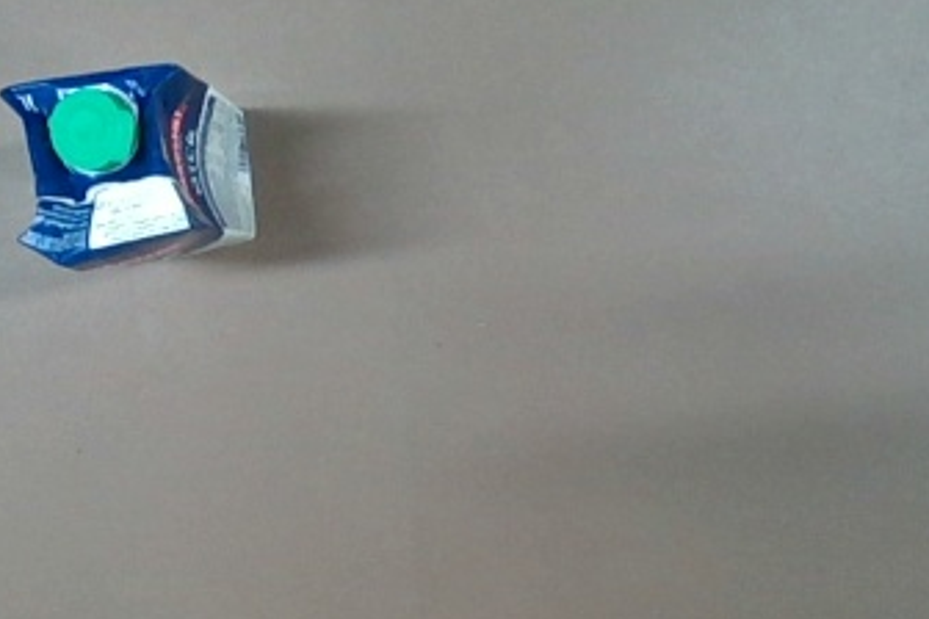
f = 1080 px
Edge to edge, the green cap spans 3.4 cm.
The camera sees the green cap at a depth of 40.1 cm.
